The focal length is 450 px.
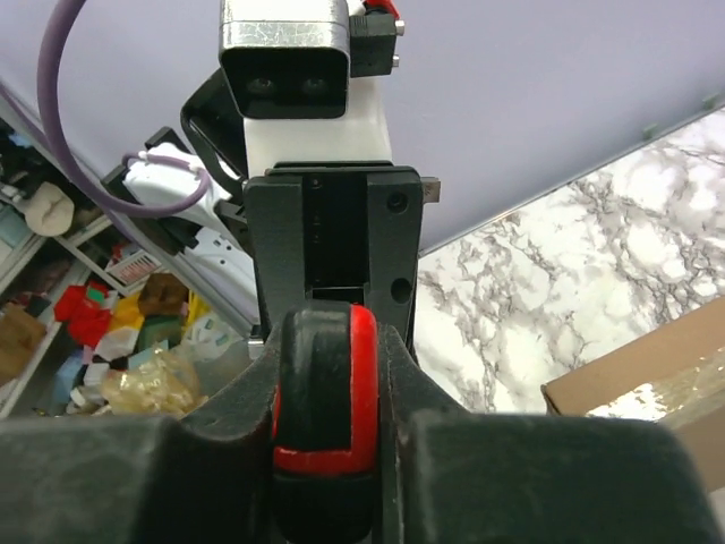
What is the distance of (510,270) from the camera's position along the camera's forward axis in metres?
0.682

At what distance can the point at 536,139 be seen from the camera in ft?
2.491

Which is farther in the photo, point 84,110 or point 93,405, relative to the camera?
point 93,405

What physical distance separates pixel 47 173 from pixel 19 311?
28.06 inches

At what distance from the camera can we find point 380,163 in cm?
18.1

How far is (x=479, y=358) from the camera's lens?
0.603 m

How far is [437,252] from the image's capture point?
31.46 inches

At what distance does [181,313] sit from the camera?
90.63 inches

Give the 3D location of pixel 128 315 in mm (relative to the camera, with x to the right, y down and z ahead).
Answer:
(-1311, 223, 2434)

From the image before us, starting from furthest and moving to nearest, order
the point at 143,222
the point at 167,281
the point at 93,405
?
the point at 167,281 > the point at 93,405 > the point at 143,222

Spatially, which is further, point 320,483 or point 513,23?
point 513,23

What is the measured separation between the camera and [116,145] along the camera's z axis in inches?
26.44

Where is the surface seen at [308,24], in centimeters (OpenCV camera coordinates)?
(-1.8, -7.9, 13.8)

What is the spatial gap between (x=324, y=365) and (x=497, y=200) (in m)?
0.794

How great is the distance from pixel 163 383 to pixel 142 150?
40.5 cm

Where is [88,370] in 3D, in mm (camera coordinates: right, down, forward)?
(-1426, 487, 2261)

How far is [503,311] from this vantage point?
2.090 ft

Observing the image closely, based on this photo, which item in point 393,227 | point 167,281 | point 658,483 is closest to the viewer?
point 658,483

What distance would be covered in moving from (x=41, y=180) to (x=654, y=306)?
107.97 inches

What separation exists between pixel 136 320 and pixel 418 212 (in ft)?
8.389

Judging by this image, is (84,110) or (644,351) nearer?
(644,351)

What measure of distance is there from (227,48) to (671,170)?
727mm

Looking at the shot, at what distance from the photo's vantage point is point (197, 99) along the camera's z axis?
0.721ft
